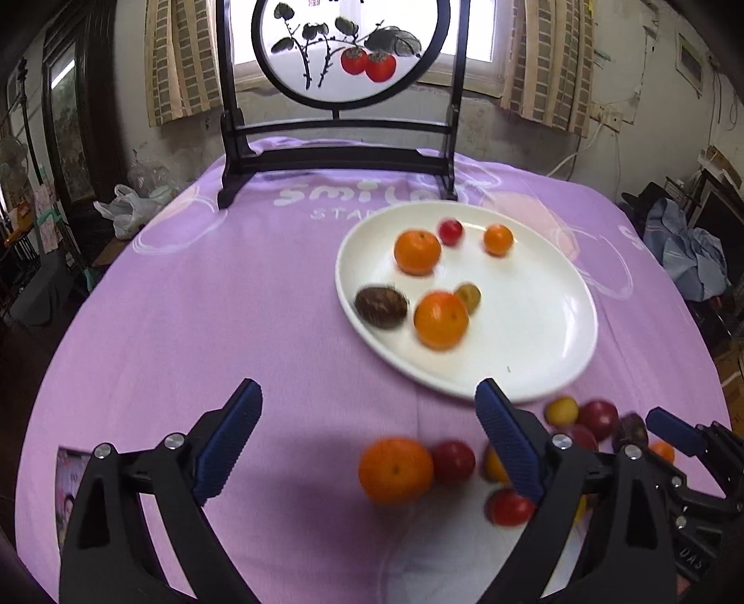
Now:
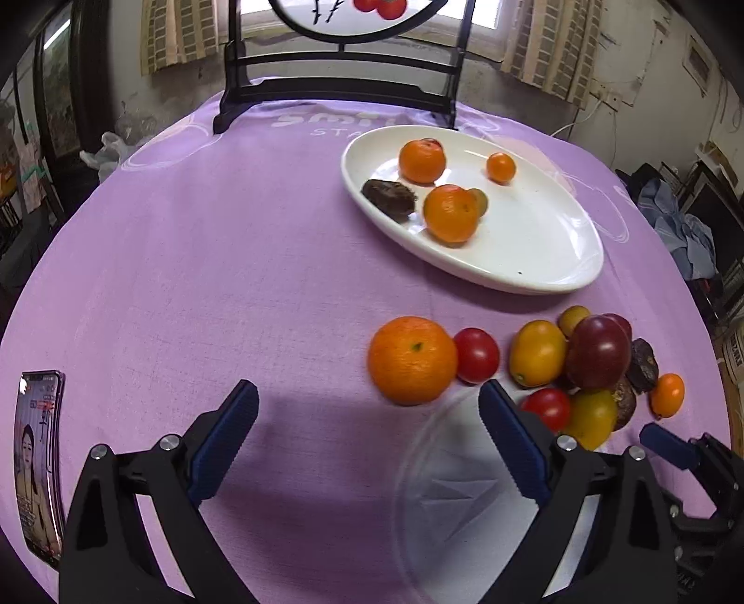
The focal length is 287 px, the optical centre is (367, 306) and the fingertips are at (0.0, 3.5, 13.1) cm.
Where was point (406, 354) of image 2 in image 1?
[387, 476]
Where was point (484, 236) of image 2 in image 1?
[476, 331]
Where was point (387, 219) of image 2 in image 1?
[376, 339]
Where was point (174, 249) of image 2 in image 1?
[190, 353]
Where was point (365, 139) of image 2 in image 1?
[361, 230]
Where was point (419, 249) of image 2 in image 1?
[405, 372]
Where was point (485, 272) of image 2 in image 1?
[463, 393]
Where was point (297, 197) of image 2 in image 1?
[298, 298]
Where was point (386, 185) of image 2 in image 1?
[377, 295]
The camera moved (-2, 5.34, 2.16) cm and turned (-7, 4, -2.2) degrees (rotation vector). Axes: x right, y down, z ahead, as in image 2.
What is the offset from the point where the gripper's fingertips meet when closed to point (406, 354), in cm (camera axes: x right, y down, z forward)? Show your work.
In image 1: (387, 476)
Lens distortion: too large to triangulate
Depth by eye ≈ 12.4 cm
Right of the camera = (x − centre x) × depth ÷ focal length = (406 − 367) × 12.4 ÷ 287 = 1.7 cm
Down from the camera = (y − centre y) × depth ÷ focal length = (354 − 306) × 12.4 ÷ 287 = 2.1 cm
Offset = (right, down, depth) − fingertips = (1.7, 2.1, 12.4) − (0.0, 3.5, 13.1) = (1.7, -1.4, -0.7) cm
Between the fingers? maybe
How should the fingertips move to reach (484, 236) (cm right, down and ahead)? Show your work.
In image 1: (476, 331)
Lens distortion: too large to triangulate
Depth by eye ≈ 21.7 cm
Right of the camera ≈ 9.6 cm
Down from the camera ≈ -5.8 cm
Offset = (right, down, depth) − fingertips = (9.6, -5.8, 21.7) − (0.0, 3.5, 13.1) = (9.6, -9.3, 8.6) cm
Between the fingers? no
